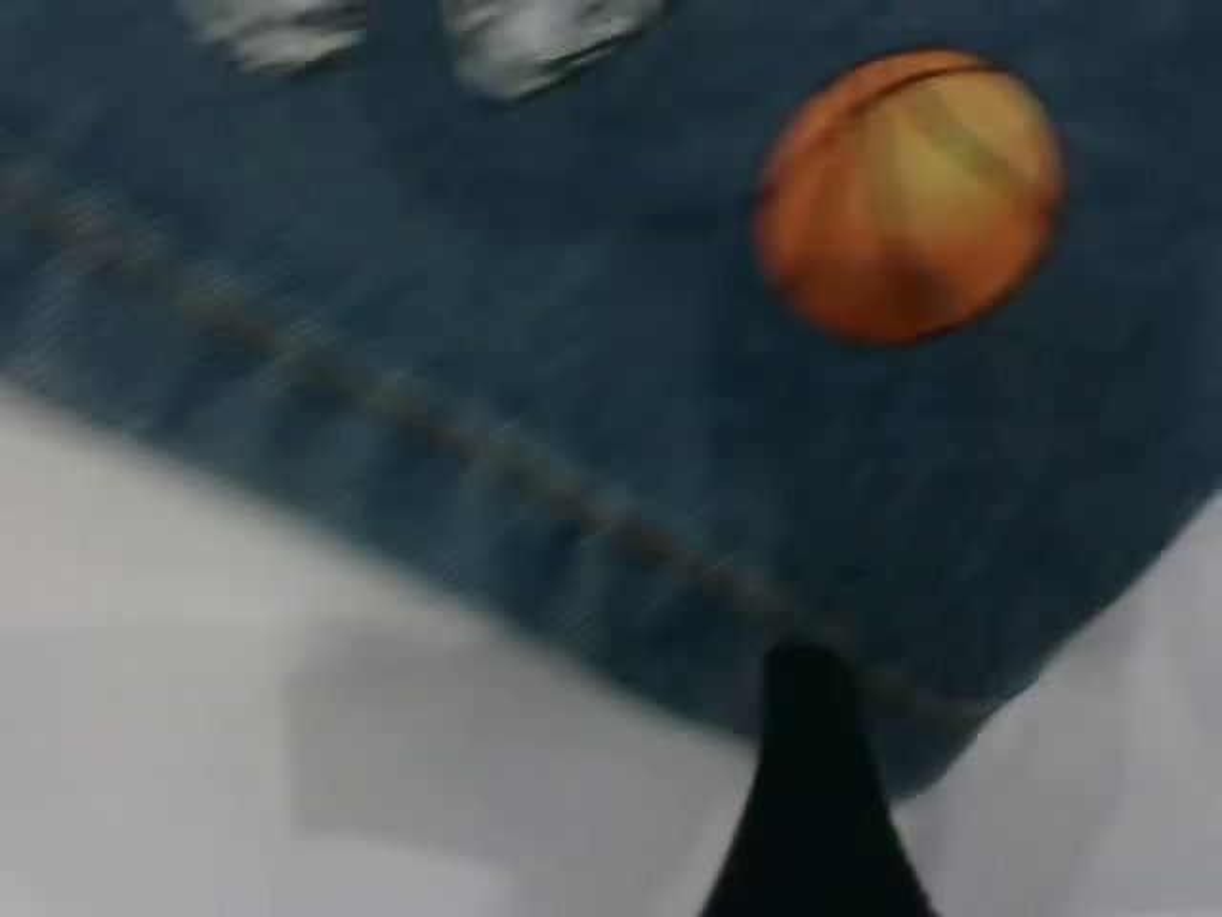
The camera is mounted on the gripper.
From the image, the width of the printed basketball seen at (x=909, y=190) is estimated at 3.0 cm.
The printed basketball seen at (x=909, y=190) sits 11.9 cm from the camera.
